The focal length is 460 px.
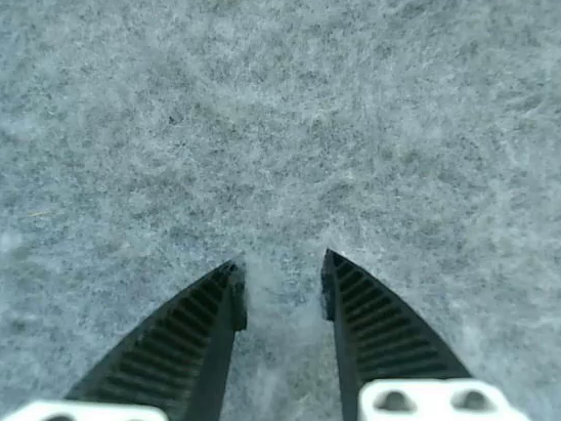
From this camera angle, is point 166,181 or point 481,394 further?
point 166,181

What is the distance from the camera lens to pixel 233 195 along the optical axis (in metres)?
0.131

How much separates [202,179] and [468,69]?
0.269 feet

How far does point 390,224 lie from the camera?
12.9 cm

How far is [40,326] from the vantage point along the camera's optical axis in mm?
131

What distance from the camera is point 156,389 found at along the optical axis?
0.082m

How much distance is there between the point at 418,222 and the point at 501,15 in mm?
64

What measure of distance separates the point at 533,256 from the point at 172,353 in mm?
97

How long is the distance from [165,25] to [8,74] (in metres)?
0.049

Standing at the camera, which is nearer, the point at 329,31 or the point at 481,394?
the point at 481,394

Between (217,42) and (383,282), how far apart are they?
0.275 feet

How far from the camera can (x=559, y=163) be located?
0.128 meters

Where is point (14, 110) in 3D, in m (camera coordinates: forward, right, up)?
(0.136, -0.079, 0.030)

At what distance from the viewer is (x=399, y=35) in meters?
0.133

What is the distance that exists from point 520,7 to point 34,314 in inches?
6.45

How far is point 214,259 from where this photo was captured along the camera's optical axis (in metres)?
0.130

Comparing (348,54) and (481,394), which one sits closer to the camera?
(481,394)

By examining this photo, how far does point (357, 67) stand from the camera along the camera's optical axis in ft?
0.436

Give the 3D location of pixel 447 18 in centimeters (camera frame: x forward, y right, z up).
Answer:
(13.3, 4.8, 5.5)

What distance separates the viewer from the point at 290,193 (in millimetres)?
131

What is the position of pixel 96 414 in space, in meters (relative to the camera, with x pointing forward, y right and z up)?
(0.071, -0.028, -0.031)
